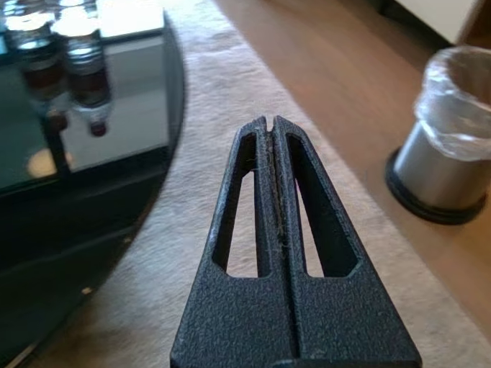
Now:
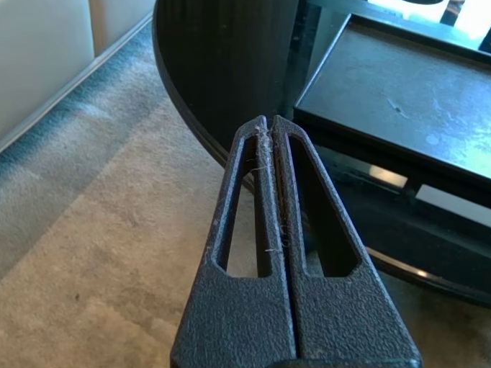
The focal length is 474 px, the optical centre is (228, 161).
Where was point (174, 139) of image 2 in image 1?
hidden
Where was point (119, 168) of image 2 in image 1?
hidden
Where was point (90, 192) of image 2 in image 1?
hidden
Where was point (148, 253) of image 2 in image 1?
hidden
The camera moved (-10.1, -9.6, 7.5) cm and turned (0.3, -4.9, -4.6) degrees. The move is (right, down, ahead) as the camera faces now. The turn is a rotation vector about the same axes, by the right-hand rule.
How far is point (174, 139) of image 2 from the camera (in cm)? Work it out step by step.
Same point in image 1: hidden, so can't triangulate
Estimated depth ≈ 113.4 cm
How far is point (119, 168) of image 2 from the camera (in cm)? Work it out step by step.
Same point in image 1: hidden, so can't triangulate
Estimated depth ≈ 106.3 cm
